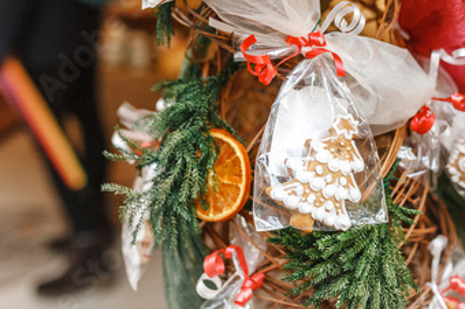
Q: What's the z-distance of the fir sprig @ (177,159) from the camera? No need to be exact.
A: About 52 centimeters
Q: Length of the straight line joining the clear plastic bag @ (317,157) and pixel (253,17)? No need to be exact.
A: About 11 centimeters
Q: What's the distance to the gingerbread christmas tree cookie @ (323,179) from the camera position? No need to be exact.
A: About 47 centimeters
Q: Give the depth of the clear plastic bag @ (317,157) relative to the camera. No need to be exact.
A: About 47 centimeters
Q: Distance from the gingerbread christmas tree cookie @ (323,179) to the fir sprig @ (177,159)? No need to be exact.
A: About 13 centimeters
